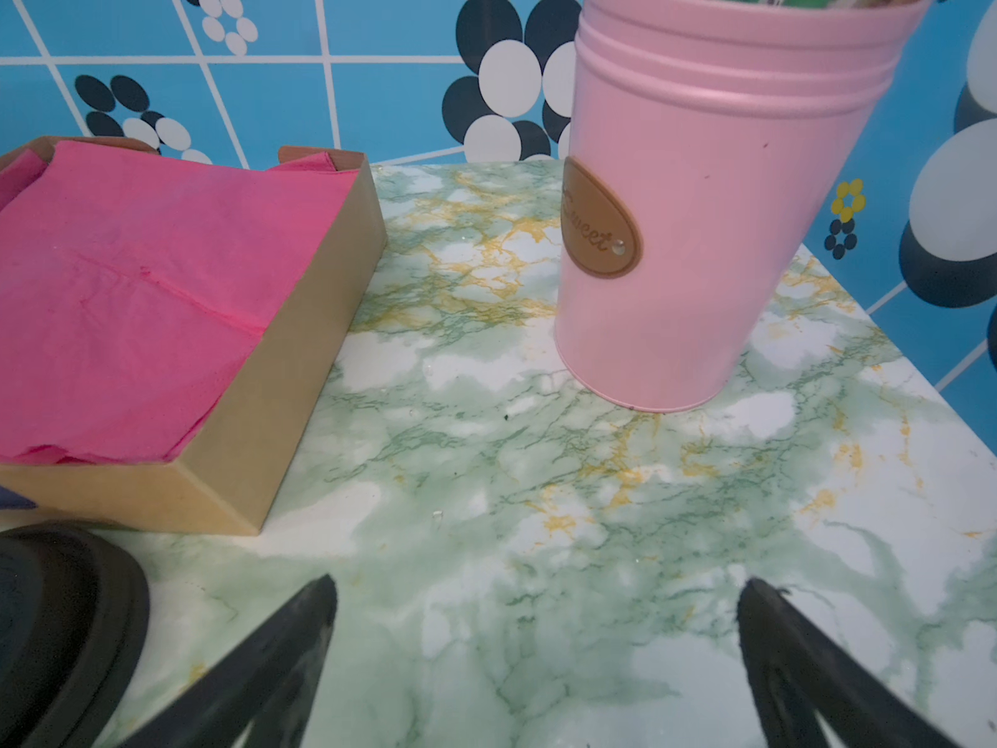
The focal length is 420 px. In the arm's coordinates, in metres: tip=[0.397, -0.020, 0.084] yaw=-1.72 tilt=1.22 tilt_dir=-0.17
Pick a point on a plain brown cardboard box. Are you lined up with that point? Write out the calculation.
Plain brown cardboard box: at (212, 492)
Spot straight below the gripper: (517, 668)
Error right in the picture ~ -0.110 m
Error up in the picture ~ 0.042 m
Picture right, in the arm's axes = (cos(yaw), sin(yaw)) = (cos(-1.72), sin(-1.72)) = (-0.149, -0.989)
Picture up, in the arm's axes = (-sin(yaw), cos(yaw)) = (0.989, -0.149)
Move = error right * picture right + error up * picture up = -0.110 * (-0.149, -0.989) + 0.042 * (0.989, -0.149) = (0.058, 0.103) m
New position = tip + move = (0.397, -0.020) + (0.058, 0.103) = (0.455, 0.083) m
Distance to move = sqrt(0.058**2 + 0.103**2) = 0.118 m
Lined up (within 0.02 m)? 0.118 >= 0.02, so no
